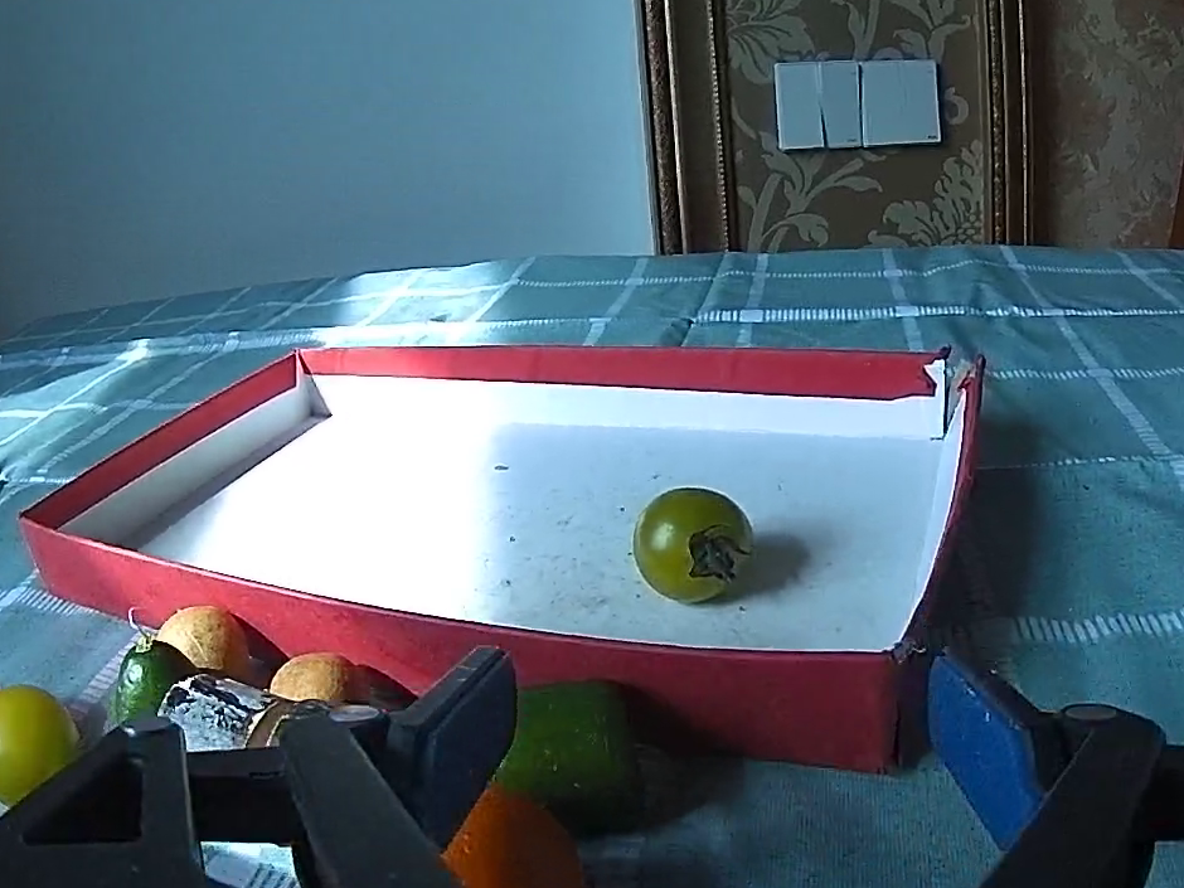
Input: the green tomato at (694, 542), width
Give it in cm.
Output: 3.3 cm
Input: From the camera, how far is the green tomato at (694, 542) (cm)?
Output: 26.2 cm
